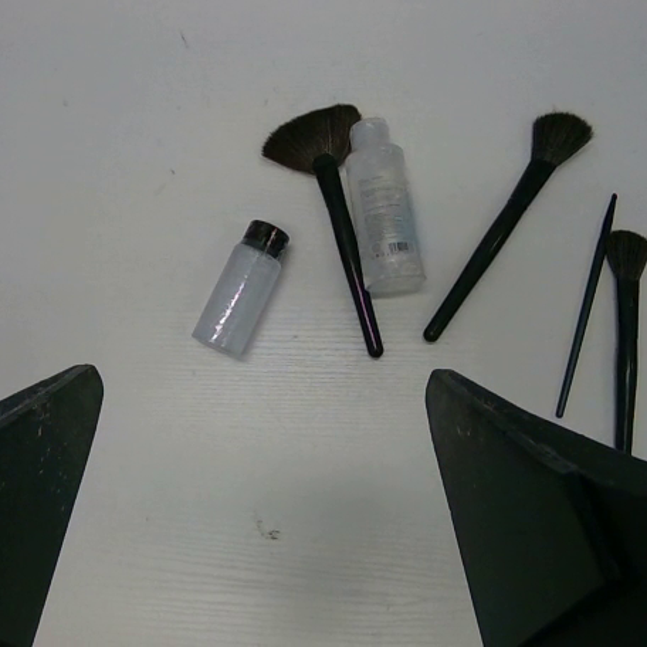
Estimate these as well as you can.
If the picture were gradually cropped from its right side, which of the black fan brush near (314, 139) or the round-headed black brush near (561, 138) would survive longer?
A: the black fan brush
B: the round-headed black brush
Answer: A
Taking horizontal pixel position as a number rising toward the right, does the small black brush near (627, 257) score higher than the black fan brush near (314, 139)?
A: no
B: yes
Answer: B
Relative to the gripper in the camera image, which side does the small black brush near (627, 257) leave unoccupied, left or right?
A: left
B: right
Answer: A
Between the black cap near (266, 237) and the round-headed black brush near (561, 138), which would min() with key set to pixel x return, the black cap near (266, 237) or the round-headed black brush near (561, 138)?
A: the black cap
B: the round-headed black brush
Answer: A
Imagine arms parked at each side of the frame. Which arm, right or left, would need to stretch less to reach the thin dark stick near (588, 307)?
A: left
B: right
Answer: B
